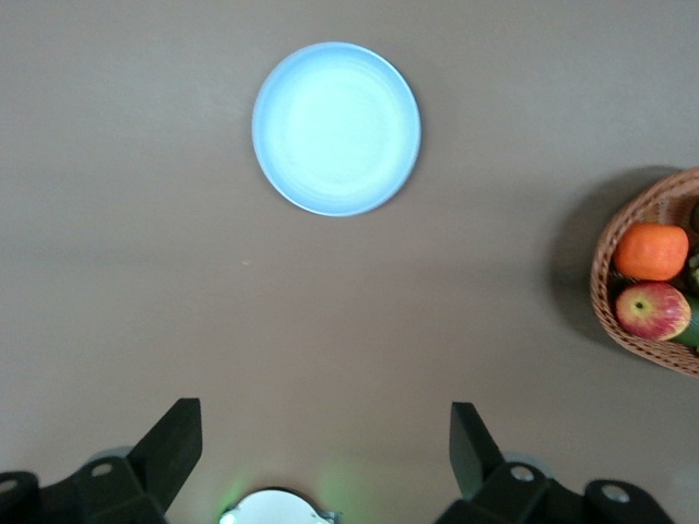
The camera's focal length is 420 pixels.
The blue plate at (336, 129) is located 0.428m from the end effector's fingertips.
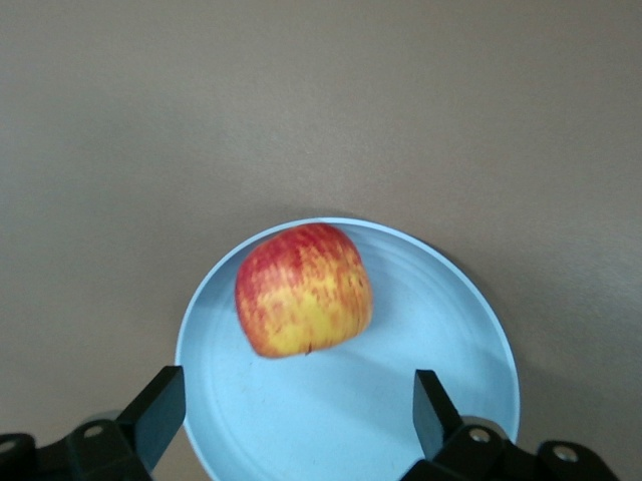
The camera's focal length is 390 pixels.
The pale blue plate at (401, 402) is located 0.093m from the end effector's fingertips.
